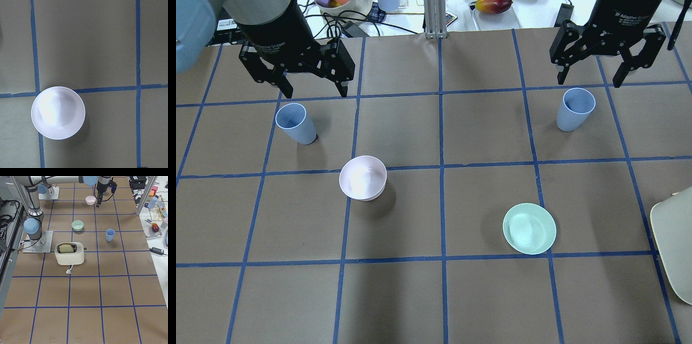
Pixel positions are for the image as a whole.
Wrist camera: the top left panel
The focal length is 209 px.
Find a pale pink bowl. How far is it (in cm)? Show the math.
Position in the image: (58, 112)
Edge pixels: (31, 113), (85, 113)
Span in pixels = 85 - 31 = 54 px
Physical span: about 11.9 cm
Distance = focal length * physical span / span in pixels = 209 * 11.9 / 54 = 46.1 cm
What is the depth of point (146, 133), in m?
0.509
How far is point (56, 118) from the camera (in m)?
0.499
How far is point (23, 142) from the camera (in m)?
0.508
